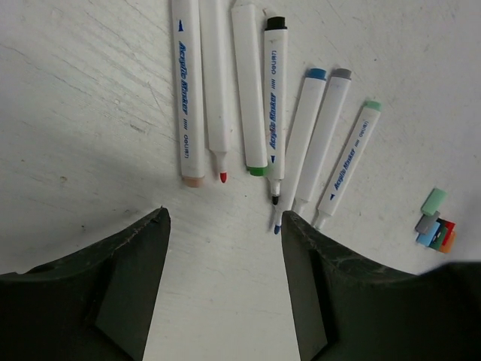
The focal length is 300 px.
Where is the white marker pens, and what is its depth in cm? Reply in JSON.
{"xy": [249, 91], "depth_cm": 16.2}
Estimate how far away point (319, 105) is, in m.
0.201
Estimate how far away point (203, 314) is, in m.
0.202
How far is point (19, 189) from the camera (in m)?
0.126
